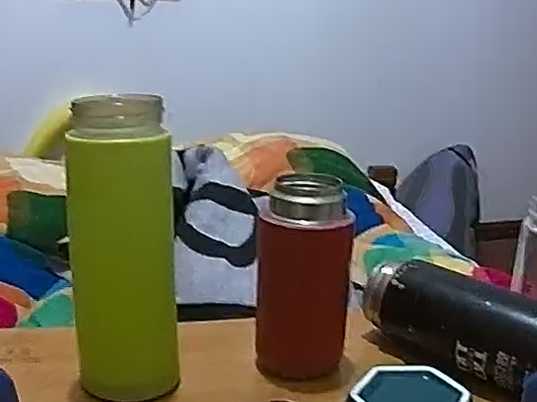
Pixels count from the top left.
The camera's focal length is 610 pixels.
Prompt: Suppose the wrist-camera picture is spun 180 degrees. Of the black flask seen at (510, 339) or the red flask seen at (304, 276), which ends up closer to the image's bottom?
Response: the red flask

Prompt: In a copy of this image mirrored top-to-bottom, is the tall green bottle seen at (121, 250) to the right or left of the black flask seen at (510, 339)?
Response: left

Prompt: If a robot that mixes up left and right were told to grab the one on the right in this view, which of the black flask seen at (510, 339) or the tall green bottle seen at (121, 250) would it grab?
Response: the tall green bottle

